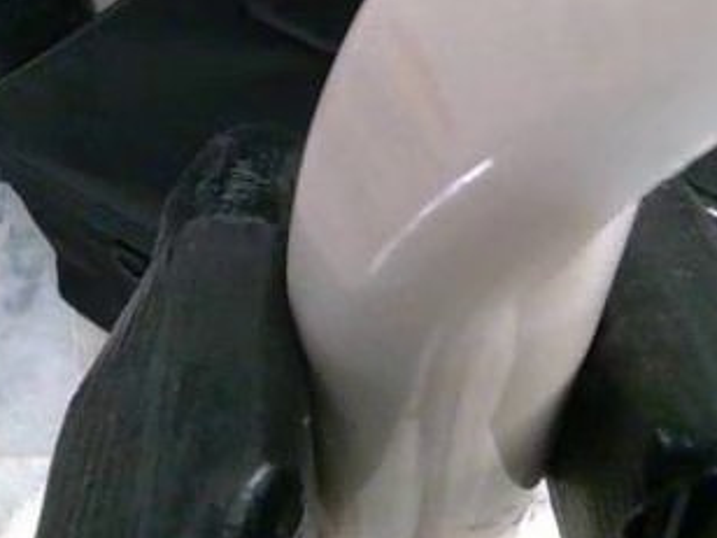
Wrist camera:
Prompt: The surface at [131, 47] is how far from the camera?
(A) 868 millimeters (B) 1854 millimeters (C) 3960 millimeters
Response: A

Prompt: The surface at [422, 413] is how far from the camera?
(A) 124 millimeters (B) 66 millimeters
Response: B

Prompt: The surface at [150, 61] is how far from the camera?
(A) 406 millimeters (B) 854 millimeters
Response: B

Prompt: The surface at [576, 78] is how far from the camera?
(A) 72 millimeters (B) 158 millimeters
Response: A

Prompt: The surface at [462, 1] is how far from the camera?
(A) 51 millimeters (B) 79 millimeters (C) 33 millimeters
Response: B

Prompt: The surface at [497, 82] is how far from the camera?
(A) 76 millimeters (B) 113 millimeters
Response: A

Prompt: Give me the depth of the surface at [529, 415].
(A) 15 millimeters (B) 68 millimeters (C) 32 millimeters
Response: B

